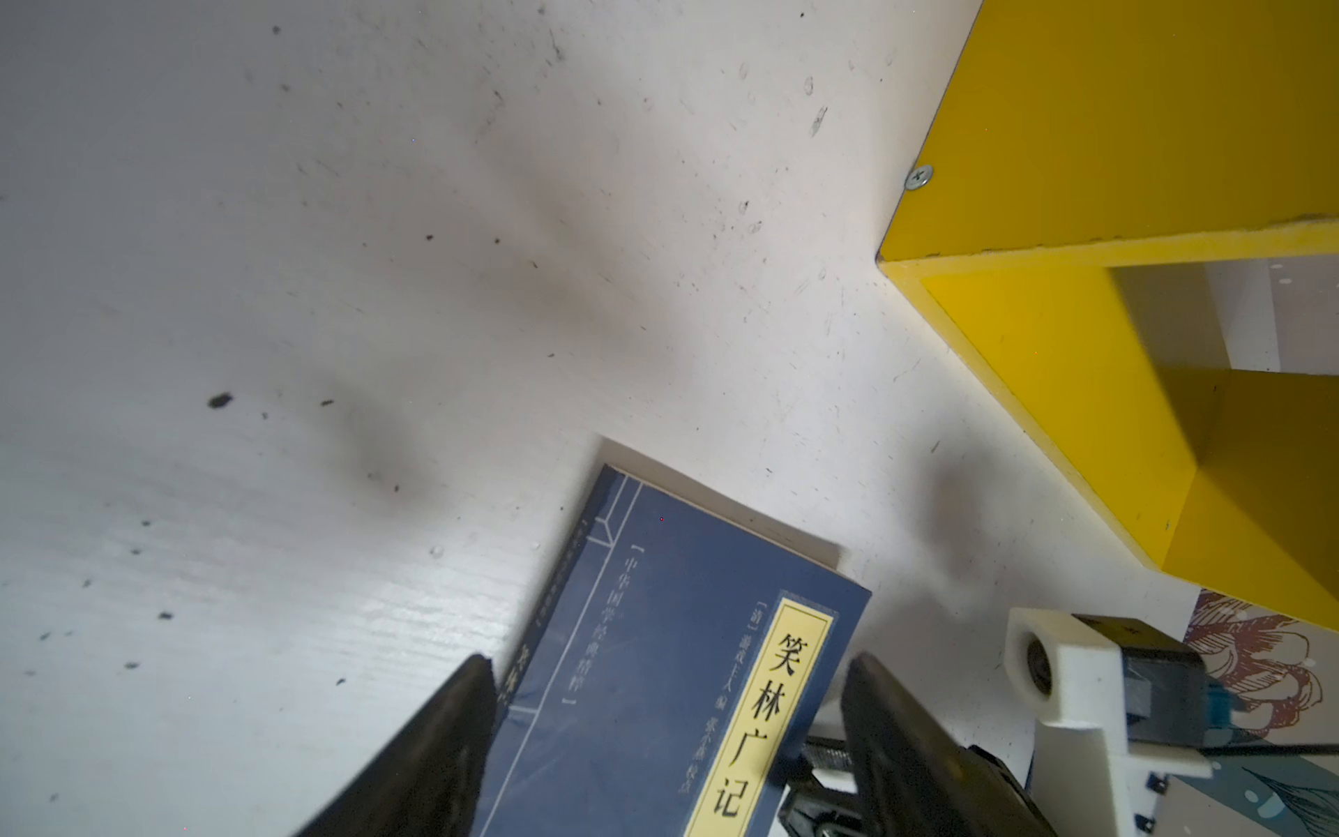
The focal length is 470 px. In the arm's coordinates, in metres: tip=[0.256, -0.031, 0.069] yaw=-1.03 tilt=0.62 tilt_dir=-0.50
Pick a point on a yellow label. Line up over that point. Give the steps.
Yellow label: at (778, 678)
Spot straight below the gripper: (569, 567)
Gap right in the image: about 0.082 m
Gap up in the image: about -0.064 m
Image right, in the arm's axes = (cos(yaw), sin(yaw)) = (cos(-1.03), sin(-1.03)) = (0.515, -0.857)
Image up, in the arm's axes = (-sin(yaw), cos(yaw)) = (0.857, 0.515)
Move = gap right * image right + gap up * image up = 0.082 * (0.515, -0.857) + (-0.064) * (0.857, 0.515) = (-0.013, -0.103) m
New position = tip + move = (0.256, -0.031) + (-0.013, -0.103) = (0.243, -0.134) m
Distance to move = sqrt((-0.013)^2 + (-0.103)^2) = 0.104 m
Lined up before moving (within 0.02 m)? 0.104 >= 0.02, so no
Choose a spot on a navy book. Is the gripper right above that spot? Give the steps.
Navy book: at (690, 629)
Spot straight below the gripper: (569, 567)
Gap right in the image: about 0.041 m
Gap up in the image: about -0.032 m
Image right, in the arm's axes = (cos(yaw), sin(yaw)) = (cos(-1.03), sin(-1.03)) = (0.515, -0.857)
Image up, in the arm's axes = (-sin(yaw), cos(yaw)) = (0.857, 0.515)
Move = gap right * image right + gap up * image up = 0.041 * (0.515, -0.857) + (-0.032) * (0.857, 0.515) = (-0.006, -0.052) m
New position = tip + move = (0.256, -0.031) + (-0.006, -0.052) = (0.250, -0.083) m
Distance to move = sqrt((-0.006)^2 + (-0.052)^2) = 0.052 m
Lined up (within 0.02 m)? 0.052 >= 0.02, so no
